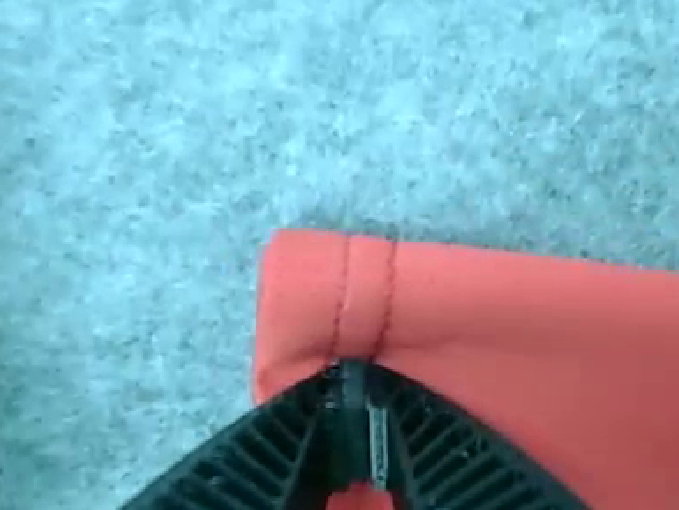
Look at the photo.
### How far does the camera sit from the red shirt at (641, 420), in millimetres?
117 mm

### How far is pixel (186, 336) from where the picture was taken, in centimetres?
12.4 cm

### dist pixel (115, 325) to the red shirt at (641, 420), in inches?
3.1 in

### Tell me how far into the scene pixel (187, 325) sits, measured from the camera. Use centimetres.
12.4 cm

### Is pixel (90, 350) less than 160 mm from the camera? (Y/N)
Y

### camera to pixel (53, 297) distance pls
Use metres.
0.124 m

